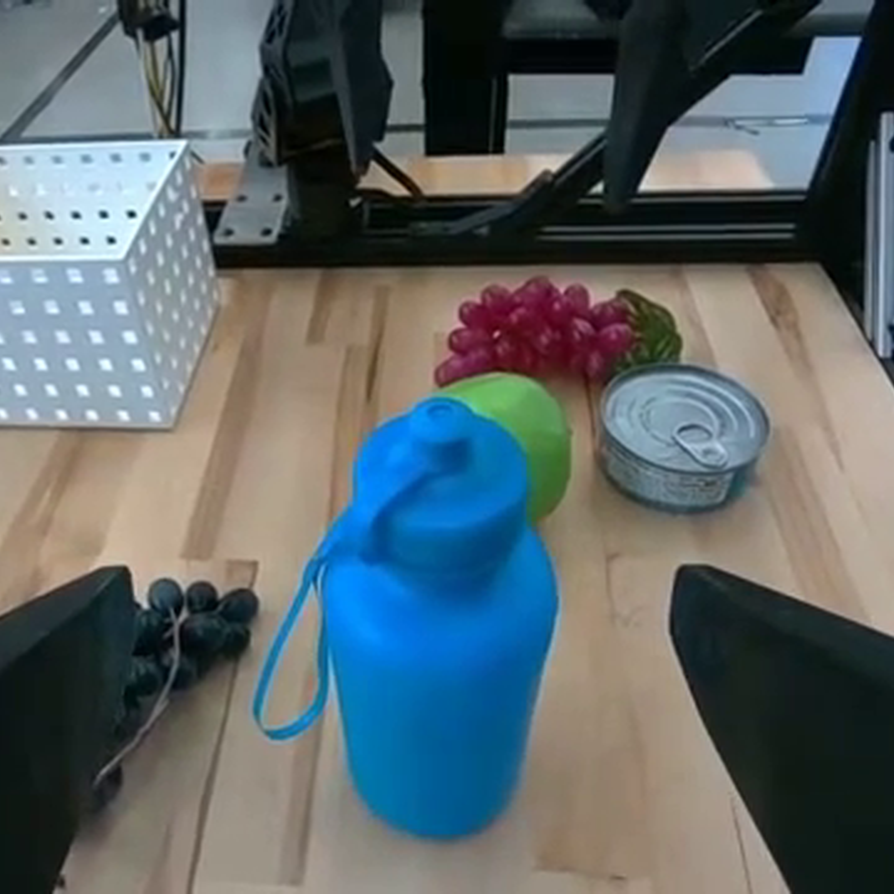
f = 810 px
Operator: Can you see whether the cap at (440, 460) or the green apple at (502, 396) is farther from the camera?
Robot: the green apple
Operator: is the cap at (440, 460) thinner than 1in across
Return a boolean.
Robot: false
Operator: So how far away from us is the blue bottle at (430, 569) in this picture?
Robot: 8.4in
